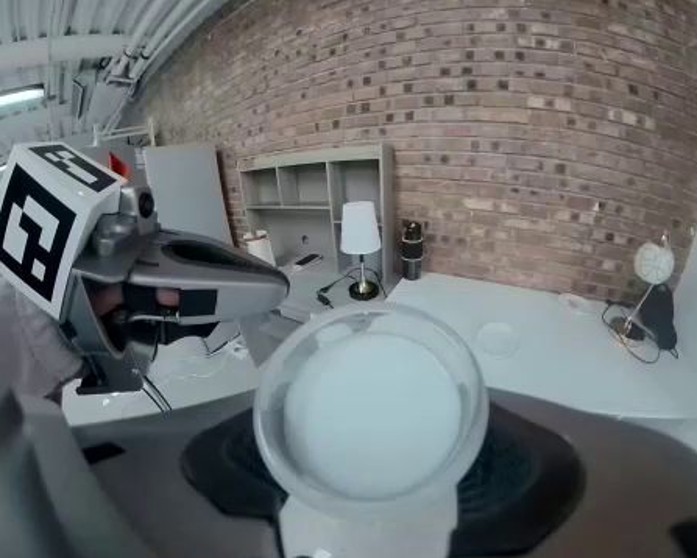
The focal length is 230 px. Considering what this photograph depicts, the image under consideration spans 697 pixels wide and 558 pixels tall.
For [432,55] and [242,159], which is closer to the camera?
[432,55]

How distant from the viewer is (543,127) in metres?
0.583

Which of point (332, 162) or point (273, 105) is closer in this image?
point (332, 162)

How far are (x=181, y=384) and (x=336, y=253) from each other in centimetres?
146.3

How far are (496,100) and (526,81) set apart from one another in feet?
0.442

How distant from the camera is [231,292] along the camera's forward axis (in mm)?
142

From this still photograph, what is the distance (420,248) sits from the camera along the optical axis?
959 mm

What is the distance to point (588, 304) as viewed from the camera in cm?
68.4

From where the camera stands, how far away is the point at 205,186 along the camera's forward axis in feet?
4.708

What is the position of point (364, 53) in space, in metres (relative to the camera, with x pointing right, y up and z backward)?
(0.039, 0.974, -0.780)

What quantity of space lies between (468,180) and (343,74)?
0.742 metres

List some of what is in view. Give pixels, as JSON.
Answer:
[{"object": "translucent white round cup", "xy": [368, 410]}]

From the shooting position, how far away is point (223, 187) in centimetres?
163.5

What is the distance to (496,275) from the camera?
36.17 inches

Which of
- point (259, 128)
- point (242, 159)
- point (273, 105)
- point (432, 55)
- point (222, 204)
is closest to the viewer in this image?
point (432, 55)

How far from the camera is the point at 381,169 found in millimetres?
854

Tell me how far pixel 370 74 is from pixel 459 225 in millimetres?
769

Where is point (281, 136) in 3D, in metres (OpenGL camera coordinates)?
(-0.390, 0.789, -1.185)
